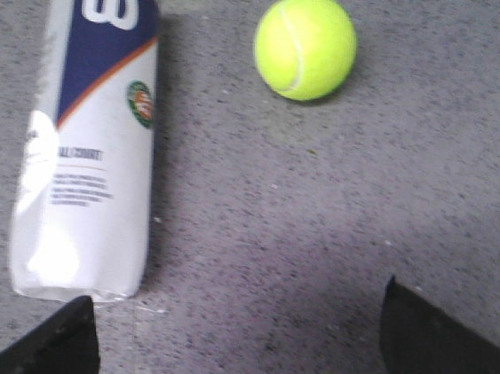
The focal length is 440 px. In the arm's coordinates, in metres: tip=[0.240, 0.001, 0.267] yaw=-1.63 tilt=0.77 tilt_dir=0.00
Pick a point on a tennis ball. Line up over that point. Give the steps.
Tennis ball: pixel (305, 37)
Going straight down, the gripper lands at: (258, 362)
Error right in the picture ≈ 0.037 m
Error up in the picture ≈ 0.183 m
Picture right, in the arm's axes = (cos(yaw), sin(yaw)) = (cos(-1.63), sin(-1.63)) = (-0.059, -0.998)
Picture up, in the arm's axes = (-sin(yaw), cos(yaw)) = (0.998, -0.059)
Move = error right × picture right + error up × picture up = 0.037 × (-0.059, -0.998) + 0.183 × (0.998, -0.059) = (0.180, -0.048) m
New position = tip + move = (0.240, 0.001) + (0.180, -0.048) = (0.420, -0.047) m
Length of the move = √(0.180² + (-0.048)²) = 0.186 m
Lined up to begin with (within 0.02 m)? 0.186 ≥ 0.02, so no
